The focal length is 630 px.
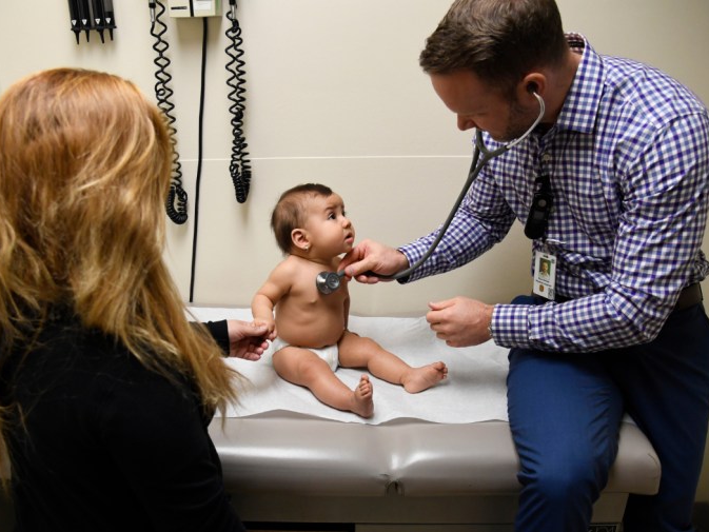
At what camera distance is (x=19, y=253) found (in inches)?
29.7

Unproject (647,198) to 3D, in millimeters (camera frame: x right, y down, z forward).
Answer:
(507, -117, 1127)

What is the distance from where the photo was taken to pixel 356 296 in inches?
73.2

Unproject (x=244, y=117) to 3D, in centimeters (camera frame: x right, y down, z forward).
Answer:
(-30, -40, 167)

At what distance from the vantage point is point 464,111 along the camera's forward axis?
120 cm

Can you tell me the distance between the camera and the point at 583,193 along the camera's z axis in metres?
1.25

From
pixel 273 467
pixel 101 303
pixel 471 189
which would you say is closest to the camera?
pixel 101 303

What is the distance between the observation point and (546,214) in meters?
1.31

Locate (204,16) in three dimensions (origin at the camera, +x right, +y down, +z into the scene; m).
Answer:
(-0.37, -0.62, 1.54)

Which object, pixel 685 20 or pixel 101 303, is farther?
pixel 685 20

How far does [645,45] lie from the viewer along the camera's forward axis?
1.62 m

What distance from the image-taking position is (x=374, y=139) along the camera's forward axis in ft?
5.55

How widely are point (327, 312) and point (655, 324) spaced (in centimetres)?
70

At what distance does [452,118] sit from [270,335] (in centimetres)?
79

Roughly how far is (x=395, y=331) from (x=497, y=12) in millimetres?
855

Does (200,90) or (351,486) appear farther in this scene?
(200,90)

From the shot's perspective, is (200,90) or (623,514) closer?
(623,514)

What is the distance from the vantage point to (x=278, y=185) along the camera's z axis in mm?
1736

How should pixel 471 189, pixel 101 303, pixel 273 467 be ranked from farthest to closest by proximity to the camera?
pixel 471 189
pixel 273 467
pixel 101 303

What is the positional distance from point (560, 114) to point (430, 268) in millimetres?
486

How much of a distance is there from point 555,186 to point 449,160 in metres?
0.46

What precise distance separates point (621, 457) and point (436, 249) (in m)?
0.60

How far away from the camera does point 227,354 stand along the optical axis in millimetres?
1232
